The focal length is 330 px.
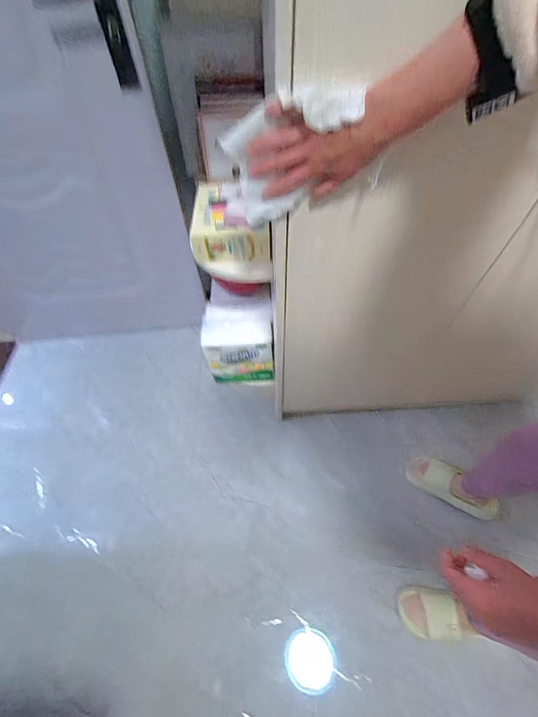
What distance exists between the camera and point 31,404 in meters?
1.271

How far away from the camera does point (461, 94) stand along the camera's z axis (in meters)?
0.333

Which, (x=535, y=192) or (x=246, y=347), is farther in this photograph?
(x=246, y=347)

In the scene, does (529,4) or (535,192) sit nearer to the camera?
(529,4)

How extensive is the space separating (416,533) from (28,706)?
1.090 m

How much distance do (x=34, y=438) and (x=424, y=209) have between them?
54.47 inches

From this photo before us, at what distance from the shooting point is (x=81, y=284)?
3.713ft

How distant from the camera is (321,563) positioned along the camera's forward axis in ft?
3.044

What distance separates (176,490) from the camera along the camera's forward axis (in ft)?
3.365

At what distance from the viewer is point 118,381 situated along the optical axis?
3.954ft

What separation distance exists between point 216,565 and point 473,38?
1.141m

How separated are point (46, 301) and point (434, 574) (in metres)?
1.476

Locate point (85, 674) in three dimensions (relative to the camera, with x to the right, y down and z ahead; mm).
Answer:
(-471, 810, 834)

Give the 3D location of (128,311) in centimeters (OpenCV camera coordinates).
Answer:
(-55.1, -18.4, 127.9)

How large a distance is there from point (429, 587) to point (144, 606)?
0.774 meters

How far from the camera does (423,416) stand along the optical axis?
1165mm

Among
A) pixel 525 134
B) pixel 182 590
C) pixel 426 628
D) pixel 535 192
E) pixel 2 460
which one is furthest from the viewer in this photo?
pixel 2 460

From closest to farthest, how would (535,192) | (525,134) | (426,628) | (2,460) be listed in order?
(525,134), (535,192), (426,628), (2,460)

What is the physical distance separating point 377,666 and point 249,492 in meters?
0.521

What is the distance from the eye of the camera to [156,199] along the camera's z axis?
970 mm

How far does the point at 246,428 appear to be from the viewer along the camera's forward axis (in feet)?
3.837

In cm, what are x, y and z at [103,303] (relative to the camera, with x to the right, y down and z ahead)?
(-61.7, -20.7, 121.7)
